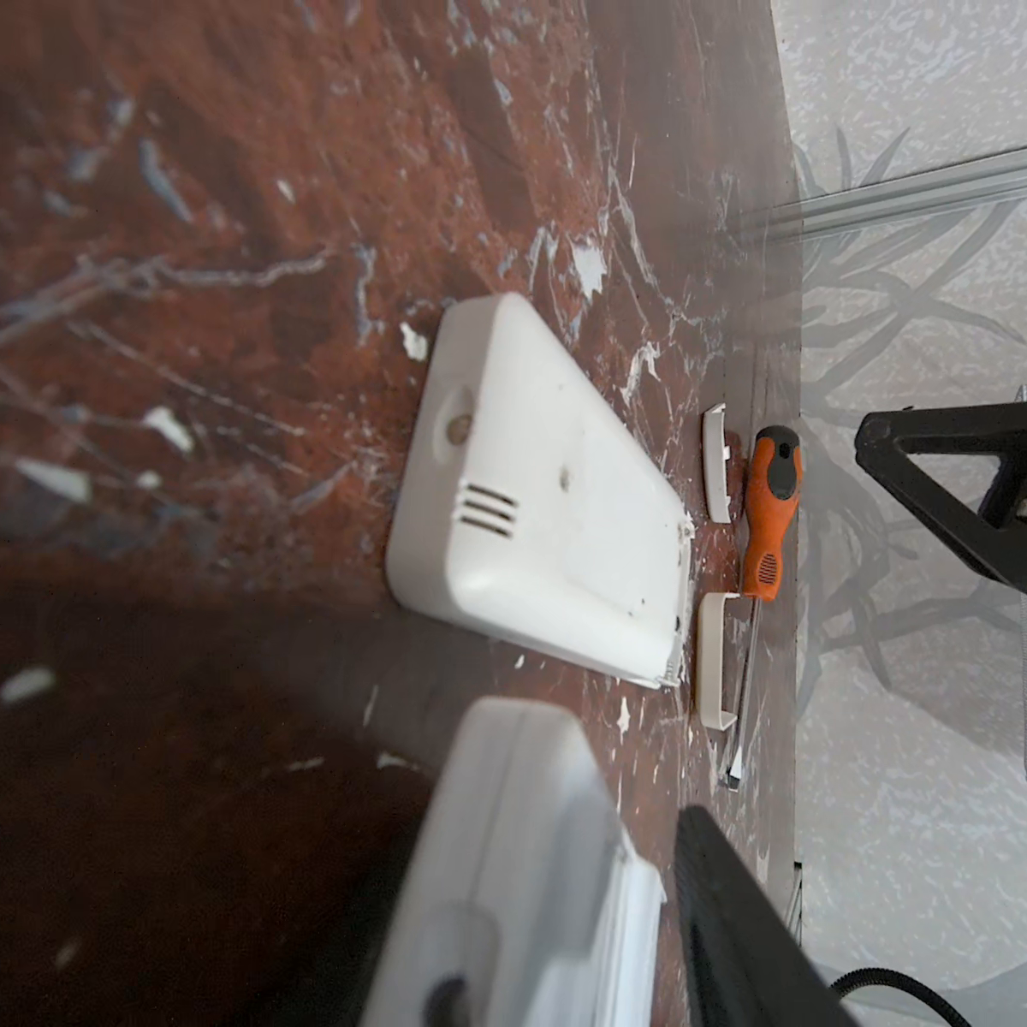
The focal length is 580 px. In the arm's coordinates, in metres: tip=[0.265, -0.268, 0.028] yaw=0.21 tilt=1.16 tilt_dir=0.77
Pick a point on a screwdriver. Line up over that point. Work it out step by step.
Screwdriver: at (776, 458)
Going straight down, the gripper lands at: (554, 844)
Error right in the picture ~ 0.284 m
Error up in the picture ~ 0.091 m
Picture right, in the arm's axes = (cos(yaw), sin(yaw)) = (cos(0.21), sin(0.21)) = (0.978, 0.208)
Picture up, in the arm's axes = (-sin(yaw), cos(yaw)) = (-0.208, 0.978)
Move = error right * picture right + error up * picture up = 0.284 * (0.978, 0.208) + 0.091 * (-0.208, 0.978) = (0.259, 0.148) m
New position = tip + move = (0.265, -0.268) + (0.259, 0.148) = (0.524, -0.120) m
Distance to move = sqrt(0.259**2 + 0.148**2) = 0.298 m
Lined up before the move (within 0.02 m)? 0.298 >= 0.02, so no
